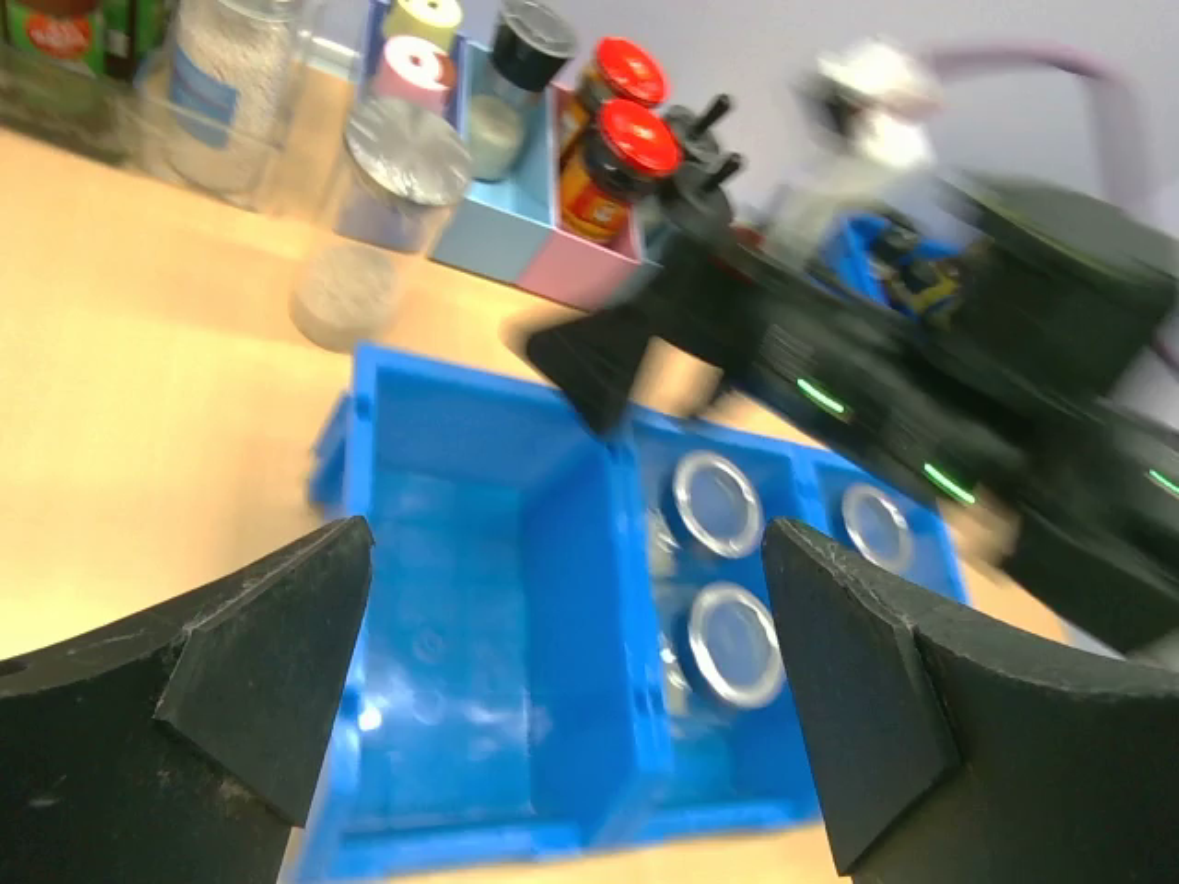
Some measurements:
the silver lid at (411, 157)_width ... 6.5cm
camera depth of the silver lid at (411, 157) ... 36.4cm
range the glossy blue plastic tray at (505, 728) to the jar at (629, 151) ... 38.3cm
